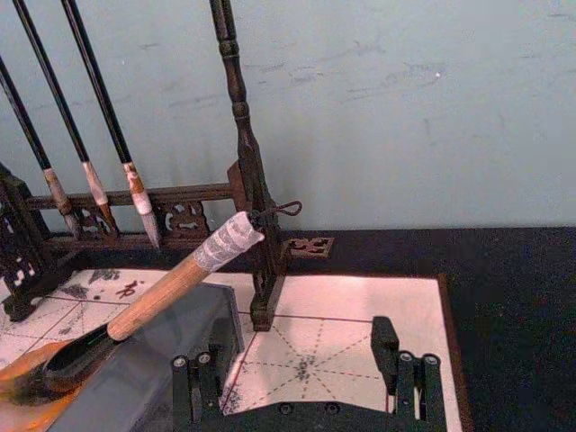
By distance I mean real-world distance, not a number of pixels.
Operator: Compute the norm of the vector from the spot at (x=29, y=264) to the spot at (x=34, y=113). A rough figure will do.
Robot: About 200 millimetres apart.
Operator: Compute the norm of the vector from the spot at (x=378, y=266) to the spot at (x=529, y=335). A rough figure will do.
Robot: About 126 millimetres apart.
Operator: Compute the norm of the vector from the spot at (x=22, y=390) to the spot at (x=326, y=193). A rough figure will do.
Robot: About 310 millimetres apart.
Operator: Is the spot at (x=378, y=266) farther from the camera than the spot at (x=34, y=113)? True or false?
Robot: False
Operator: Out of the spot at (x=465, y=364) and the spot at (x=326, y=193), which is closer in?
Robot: The spot at (x=465, y=364) sits closer.
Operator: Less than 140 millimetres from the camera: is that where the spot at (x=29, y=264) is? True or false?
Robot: False
